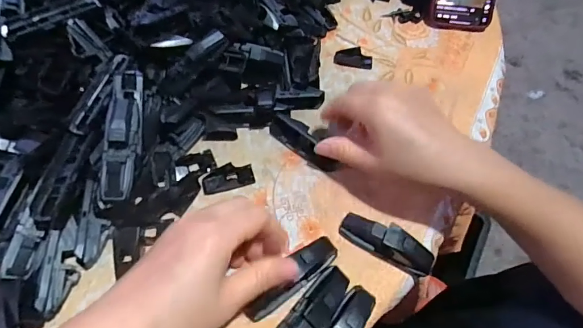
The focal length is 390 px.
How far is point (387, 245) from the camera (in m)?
0.291
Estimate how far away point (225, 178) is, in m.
0.327
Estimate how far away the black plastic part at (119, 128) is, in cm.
28.8
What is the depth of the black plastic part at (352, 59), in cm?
42.5
